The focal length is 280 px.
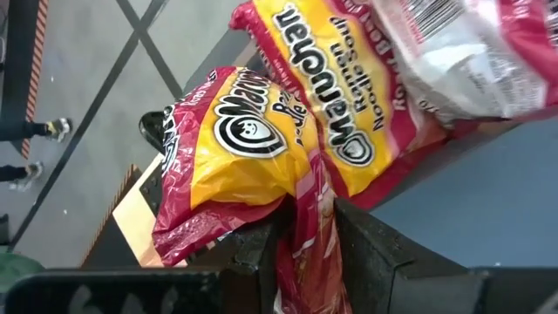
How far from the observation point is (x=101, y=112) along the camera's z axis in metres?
1.724

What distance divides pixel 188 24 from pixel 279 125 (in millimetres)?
1423

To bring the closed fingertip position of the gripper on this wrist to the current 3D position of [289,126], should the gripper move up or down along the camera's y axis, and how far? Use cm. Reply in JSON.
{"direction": "up", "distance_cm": 3.0}

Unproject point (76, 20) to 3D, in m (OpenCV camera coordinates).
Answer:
(-1.251, -0.849, 1.702)

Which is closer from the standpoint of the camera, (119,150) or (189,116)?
(189,116)

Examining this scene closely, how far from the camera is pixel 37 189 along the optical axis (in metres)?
2.314

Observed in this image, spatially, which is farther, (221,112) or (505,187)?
(505,187)

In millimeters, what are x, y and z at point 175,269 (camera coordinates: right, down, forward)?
(-13, 14, 36)

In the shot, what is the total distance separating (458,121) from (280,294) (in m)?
0.139

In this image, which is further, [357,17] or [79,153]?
[79,153]

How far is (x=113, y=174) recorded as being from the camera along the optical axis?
5.772ft

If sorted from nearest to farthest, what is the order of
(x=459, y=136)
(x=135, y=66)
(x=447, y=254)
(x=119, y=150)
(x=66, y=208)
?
1. (x=459, y=136)
2. (x=447, y=254)
3. (x=135, y=66)
4. (x=119, y=150)
5. (x=66, y=208)

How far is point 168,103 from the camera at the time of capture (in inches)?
56.60

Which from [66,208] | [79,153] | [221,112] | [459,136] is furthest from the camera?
[66,208]

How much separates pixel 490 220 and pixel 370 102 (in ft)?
0.413

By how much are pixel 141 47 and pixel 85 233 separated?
1445 mm

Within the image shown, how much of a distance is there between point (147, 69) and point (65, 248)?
1744 millimetres

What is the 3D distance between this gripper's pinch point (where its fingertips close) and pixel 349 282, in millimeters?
32

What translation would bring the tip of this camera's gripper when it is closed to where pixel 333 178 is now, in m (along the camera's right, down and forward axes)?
(0.015, -0.010, 0.029)

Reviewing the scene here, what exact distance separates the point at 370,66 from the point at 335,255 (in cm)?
10.1

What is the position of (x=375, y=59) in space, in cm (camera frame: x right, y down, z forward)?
(5.0, -5.3, 14.8)

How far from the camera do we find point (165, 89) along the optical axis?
56.48 inches

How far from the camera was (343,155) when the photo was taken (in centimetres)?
14.2

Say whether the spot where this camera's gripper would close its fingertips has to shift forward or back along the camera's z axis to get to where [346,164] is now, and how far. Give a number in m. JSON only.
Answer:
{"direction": "forward", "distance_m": 0.031}

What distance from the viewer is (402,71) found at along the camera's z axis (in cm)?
14.9

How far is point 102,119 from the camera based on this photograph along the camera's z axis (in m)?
1.730

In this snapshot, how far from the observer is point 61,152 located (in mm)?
2029
